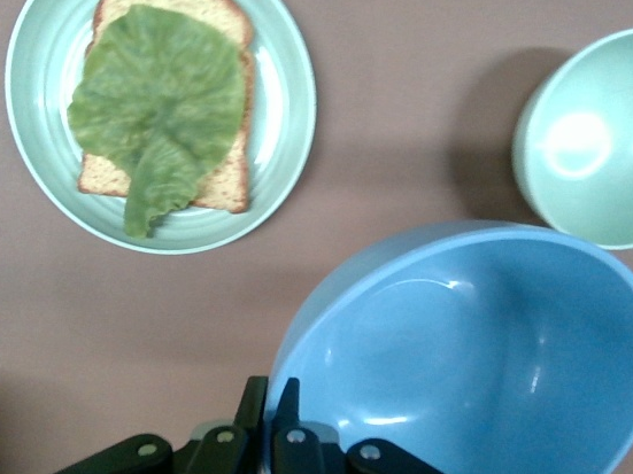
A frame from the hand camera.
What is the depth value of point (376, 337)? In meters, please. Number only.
0.187
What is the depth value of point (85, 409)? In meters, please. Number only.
0.359
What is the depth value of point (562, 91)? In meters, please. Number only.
0.315
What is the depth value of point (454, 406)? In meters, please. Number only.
0.196
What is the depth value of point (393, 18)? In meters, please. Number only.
0.311
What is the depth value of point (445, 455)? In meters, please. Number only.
0.192
